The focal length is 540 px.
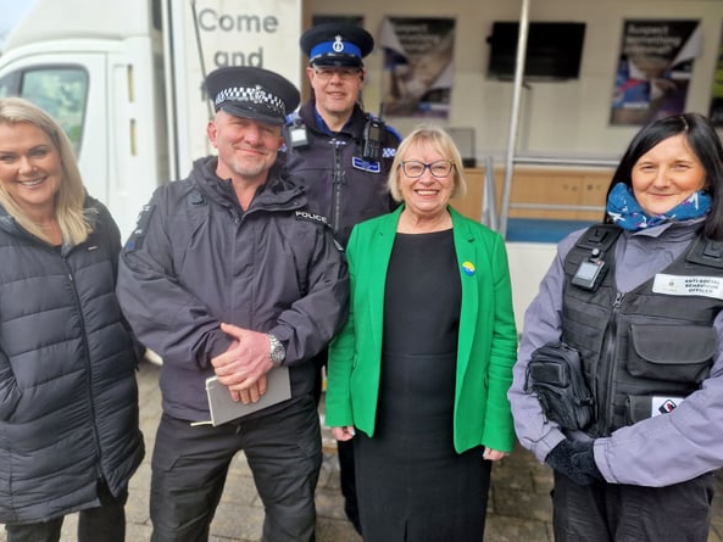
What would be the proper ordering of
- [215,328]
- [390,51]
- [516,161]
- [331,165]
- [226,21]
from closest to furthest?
[215,328] → [331,165] → [226,21] → [516,161] → [390,51]

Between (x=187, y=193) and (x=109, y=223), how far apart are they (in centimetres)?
35

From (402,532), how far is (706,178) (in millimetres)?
1440

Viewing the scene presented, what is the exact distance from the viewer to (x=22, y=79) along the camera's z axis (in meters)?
3.40

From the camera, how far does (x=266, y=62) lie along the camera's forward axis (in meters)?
2.83

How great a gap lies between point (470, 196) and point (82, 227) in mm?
4554

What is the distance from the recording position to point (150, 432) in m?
3.28

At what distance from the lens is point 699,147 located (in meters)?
1.36

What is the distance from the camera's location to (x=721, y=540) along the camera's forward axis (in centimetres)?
247

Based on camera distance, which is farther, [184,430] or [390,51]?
[390,51]

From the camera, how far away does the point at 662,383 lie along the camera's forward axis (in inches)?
53.8

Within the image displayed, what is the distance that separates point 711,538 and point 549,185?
13.6 feet

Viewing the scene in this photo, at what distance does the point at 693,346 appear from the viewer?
1307 millimetres

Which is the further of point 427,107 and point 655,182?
point 427,107

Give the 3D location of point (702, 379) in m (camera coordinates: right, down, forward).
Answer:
(0.83, 0.26, 1.33)

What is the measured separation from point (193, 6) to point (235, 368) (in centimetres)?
217

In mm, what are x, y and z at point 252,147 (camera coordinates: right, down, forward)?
(-330, -374, 1641)

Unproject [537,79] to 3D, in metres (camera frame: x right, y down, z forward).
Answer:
(2.06, -2.25, 6.41)

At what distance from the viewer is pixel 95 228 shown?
5.64 ft

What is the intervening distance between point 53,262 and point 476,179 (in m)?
4.72

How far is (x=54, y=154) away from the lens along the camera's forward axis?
162cm

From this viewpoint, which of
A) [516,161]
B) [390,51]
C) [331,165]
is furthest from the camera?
[390,51]

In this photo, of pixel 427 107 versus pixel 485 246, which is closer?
pixel 485 246
